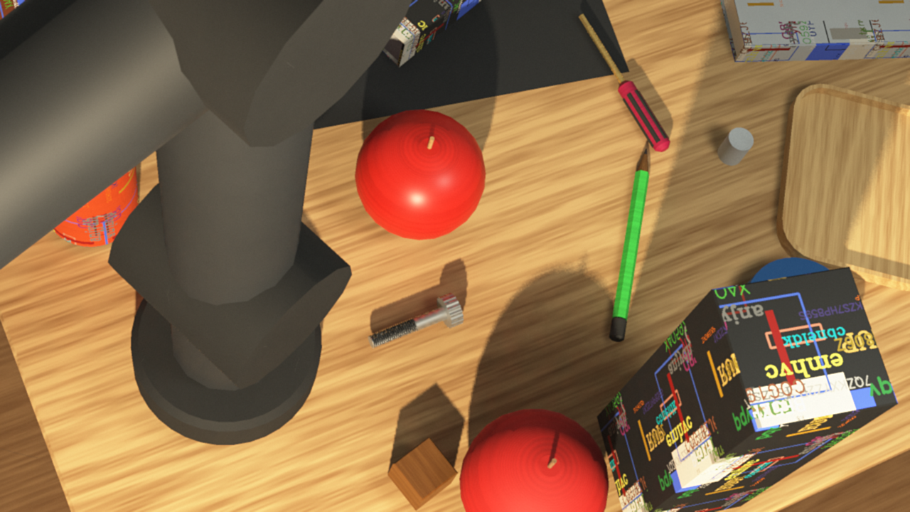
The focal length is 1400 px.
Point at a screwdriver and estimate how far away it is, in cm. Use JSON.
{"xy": [633, 99], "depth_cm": 88.8}
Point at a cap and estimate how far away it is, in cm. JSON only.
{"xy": [735, 146], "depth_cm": 87.5}
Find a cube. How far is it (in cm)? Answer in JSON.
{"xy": [422, 473], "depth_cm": 75.5}
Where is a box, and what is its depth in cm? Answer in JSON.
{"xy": [746, 394], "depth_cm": 61.2}
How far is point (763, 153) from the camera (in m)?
0.902
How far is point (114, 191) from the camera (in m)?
0.746
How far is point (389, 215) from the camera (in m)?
0.792
